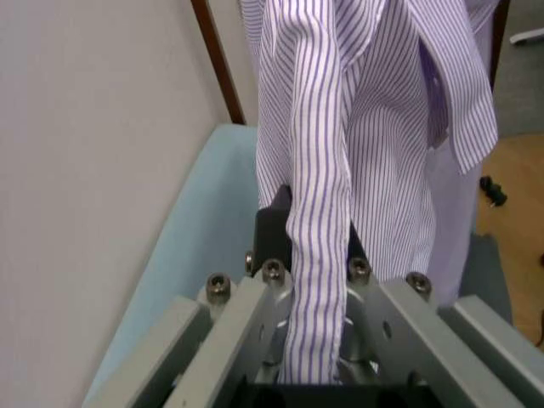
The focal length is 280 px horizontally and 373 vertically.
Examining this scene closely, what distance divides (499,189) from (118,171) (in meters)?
1.47

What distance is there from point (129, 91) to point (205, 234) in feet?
0.92

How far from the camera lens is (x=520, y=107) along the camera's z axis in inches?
57.98

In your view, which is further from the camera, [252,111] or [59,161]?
[252,111]

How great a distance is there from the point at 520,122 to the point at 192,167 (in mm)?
1678

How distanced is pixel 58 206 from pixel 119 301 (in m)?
0.16

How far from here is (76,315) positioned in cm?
42.7

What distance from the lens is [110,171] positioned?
0.51 m

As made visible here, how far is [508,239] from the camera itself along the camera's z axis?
1.13 metres

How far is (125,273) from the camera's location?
0.52 metres

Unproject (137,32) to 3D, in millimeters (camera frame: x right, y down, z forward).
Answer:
(-291, -282, 597)

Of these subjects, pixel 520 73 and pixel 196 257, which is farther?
pixel 520 73

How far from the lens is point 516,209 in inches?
46.71

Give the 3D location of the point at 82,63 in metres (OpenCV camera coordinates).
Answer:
(-0.328, -0.186, 0.477)

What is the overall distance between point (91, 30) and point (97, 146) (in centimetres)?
16.3

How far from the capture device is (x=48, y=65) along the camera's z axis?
1.399 ft

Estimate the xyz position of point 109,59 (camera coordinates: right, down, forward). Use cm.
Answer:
(-31.1, -21.0, 52.7)

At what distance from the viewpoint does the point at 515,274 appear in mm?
1058

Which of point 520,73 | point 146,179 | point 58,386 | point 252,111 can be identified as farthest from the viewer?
point 520,73

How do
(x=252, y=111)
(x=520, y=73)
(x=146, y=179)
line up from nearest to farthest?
(x=146, y=179)
(x=252, y=111)
(x=520, y=73)

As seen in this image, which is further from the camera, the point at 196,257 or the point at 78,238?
the point at 196,257

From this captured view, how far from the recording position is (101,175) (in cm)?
48.8

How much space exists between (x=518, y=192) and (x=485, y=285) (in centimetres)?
75.1
